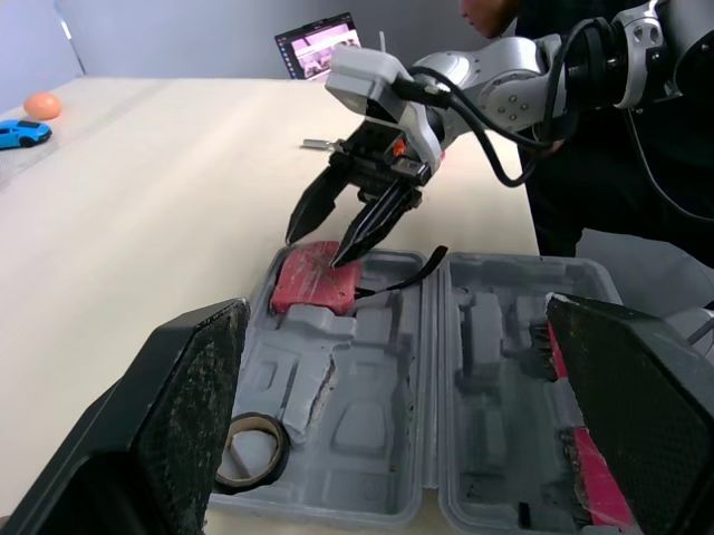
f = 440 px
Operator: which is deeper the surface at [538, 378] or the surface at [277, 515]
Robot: surface at [538, 378]
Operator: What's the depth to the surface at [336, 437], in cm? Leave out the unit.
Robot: 23.7
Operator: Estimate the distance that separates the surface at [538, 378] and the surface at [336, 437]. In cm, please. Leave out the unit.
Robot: 12.1
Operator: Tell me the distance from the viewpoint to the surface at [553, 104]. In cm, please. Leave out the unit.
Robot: 29.5
